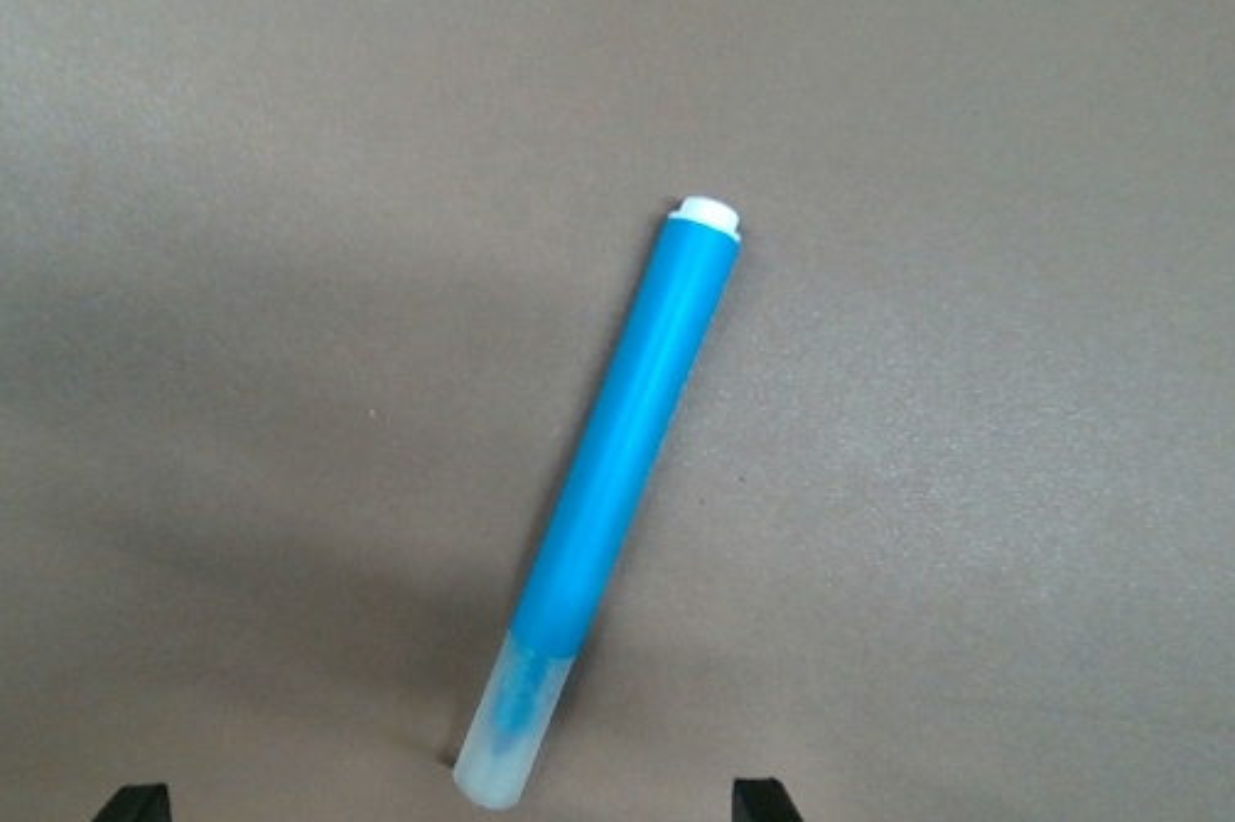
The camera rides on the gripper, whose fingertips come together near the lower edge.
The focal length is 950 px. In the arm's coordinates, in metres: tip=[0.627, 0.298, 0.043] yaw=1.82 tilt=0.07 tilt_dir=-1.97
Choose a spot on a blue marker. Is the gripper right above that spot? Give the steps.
Blue marker: at (698, 241)
Spot straight below the gripper: (473, 723)
Offset right in the image ≈ 0.046 m
Offset up in the image ≈ 0.099 m
Image right, in the arm's axes = (cos(yaw), sin(yaw)) = (cos(1.82), sin(1.82)) = (-0.247, 0.969)
Image up, in the arm's axes = (-sin(yaw), cos(yaw)) = (-0.969, -0.247)
Move = offset right × image right + offset up × image up = 0.046 × (-0.247, 0.969) + 0.099 × (-0.969, -0.247) = (-0.107, 0.020) m
New position = tip + move = (0.627, 0.298) + (-0.107, 0.020) = (0.520, 0.318) m
Length of the move = √((-0.107)² + 0.020²) = 0.109 m
Lined up (within 0.02 m)? 0.109 ≥ 0.02, so no
